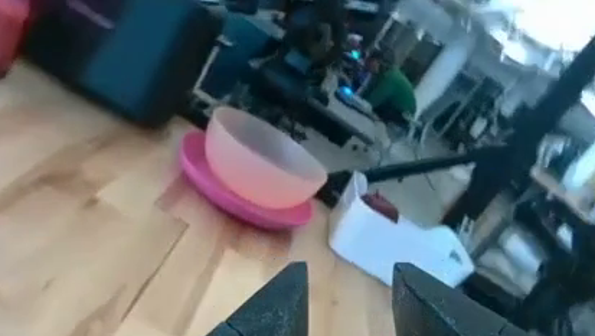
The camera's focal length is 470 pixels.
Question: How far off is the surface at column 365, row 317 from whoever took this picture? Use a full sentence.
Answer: The surface at column 365, row 317 has a depth from the camera of 51.7 cm.

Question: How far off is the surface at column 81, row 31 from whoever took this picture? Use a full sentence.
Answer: The surface at column 81, row 31 has a depth from the camera of 56.3 cm.

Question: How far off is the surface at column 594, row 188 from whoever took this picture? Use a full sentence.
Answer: The surface at column 594, row 188 has a depth from the camera of 293.0 cm.

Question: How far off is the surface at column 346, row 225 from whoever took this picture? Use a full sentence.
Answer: The surface at column 346, row 225 has a depth from the camera of 61.1 cm.

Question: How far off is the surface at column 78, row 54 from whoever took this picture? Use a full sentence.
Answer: The surface at column 78, row 54 has a depth from the camera of 57.2 cm.

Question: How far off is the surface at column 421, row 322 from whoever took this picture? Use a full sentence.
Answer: The surface at column 421, row 322 has a depth from the camera of 8.3 cm.

